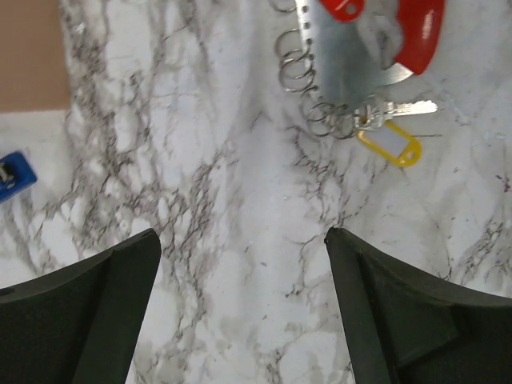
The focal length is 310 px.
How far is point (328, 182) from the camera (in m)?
0.240
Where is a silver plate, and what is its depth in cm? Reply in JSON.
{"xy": [349, 75], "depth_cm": 21.5}
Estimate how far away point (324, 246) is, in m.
0.256
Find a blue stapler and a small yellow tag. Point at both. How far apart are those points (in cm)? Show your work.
Blue stapler: at (17, 174), depth ≈ 28.6 cm
Small yellow tag: at (401, 148), depth ≈ 22.1 cm
Offset across the image ≈ 32.4 cm
Depth offset = 28.6 − 22.1 = 6.5 cm
Total distance = √(offset across the image² + depth offset²) = √(32.4² + 6.5²) = 33.0 cm
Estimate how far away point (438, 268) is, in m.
0.241
